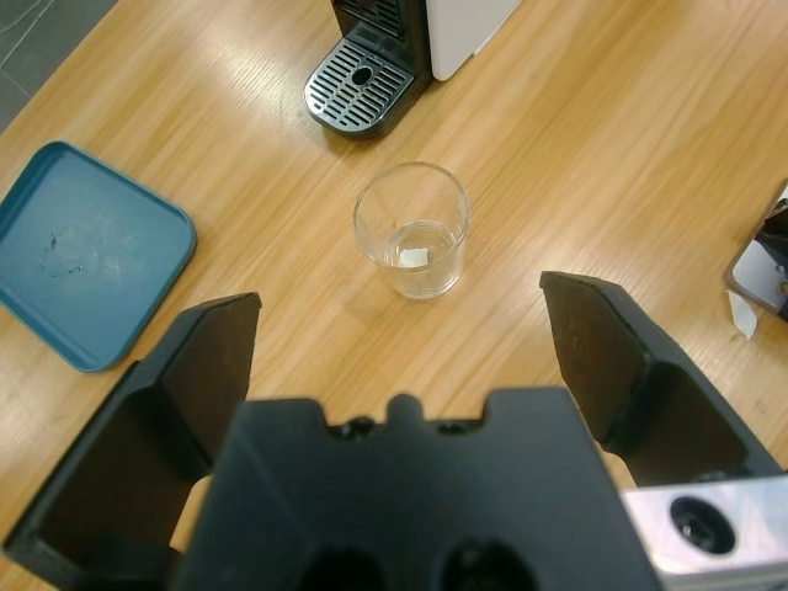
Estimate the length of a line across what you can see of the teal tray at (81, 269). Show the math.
Actual size ≈ 17.1 cm
Edges: (31, 327), (129, 180)
Apparent size = √((129 − 31)² + (327 − 180)²) = 177 px
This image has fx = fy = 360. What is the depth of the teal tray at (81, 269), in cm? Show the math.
Distance from the camera = focal length × actual size / apparent size = 360 × 17.1 / 177 = 34.8 cm
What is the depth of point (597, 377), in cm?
9.1
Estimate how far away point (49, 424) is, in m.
0.328
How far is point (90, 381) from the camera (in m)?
0.330
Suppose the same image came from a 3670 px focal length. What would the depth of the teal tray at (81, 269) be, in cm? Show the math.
Distance from the camera = focal length × actual size / apparent size = 3670 × 17.1 / 177 = 354.6 cm
